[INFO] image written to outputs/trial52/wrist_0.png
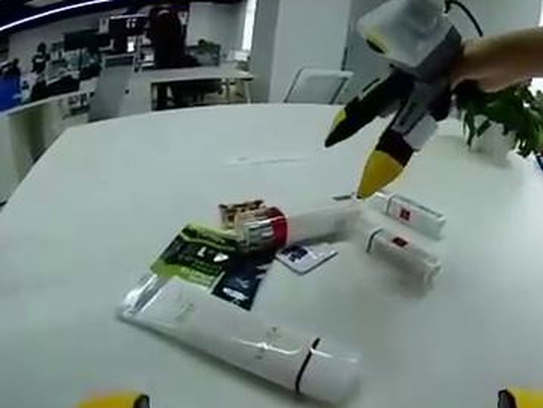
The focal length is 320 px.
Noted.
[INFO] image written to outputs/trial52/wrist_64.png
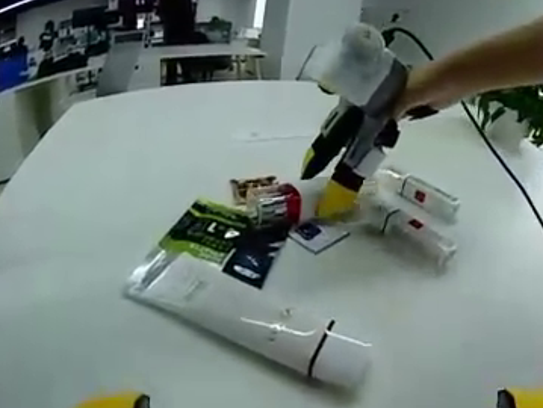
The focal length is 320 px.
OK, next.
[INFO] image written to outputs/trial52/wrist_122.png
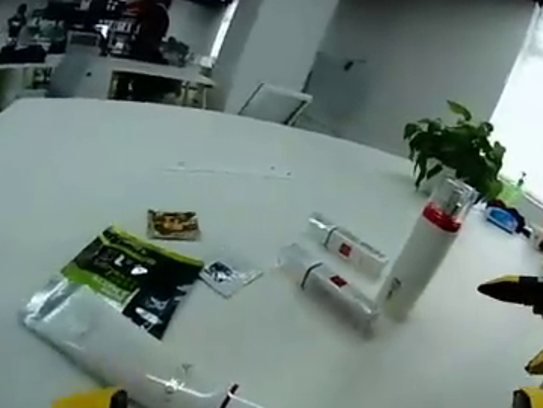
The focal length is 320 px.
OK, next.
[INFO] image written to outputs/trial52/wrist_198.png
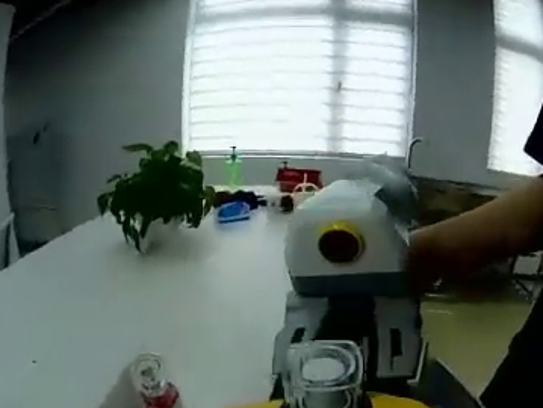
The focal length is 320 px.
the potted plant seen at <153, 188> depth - 36.2 in
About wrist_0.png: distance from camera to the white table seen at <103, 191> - 19.4 in
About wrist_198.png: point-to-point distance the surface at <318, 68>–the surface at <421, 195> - 47.6 in
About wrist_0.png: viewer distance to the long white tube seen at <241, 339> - 8.7 in
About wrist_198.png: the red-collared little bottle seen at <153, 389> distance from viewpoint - 10.2 in
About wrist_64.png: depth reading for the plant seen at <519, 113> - 28.6 in
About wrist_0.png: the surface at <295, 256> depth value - 13.9 in
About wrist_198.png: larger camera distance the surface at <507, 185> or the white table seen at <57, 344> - the surface at <507, 185>
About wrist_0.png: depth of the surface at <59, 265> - 12.6 in
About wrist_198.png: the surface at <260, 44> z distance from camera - 90.0 in
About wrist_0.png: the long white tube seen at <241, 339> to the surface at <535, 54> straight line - 13.9 in
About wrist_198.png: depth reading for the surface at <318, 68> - 89.0 in
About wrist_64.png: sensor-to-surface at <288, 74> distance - 111.5 in
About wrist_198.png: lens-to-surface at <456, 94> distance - 80.1 in
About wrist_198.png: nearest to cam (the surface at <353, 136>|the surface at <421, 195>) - the surface at <421, 195>
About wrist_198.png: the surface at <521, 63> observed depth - 73.3 in
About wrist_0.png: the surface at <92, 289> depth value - 11.4 in
